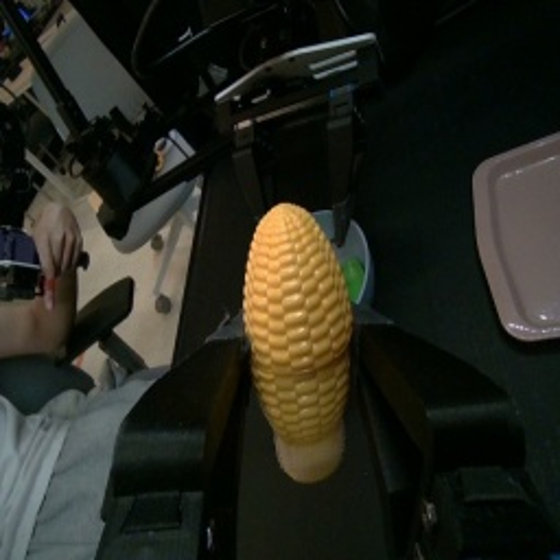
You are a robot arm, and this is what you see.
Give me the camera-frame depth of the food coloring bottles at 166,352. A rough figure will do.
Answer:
I can't find the food coloring bottles in this picture.
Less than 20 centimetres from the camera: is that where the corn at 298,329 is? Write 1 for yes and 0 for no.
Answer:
1
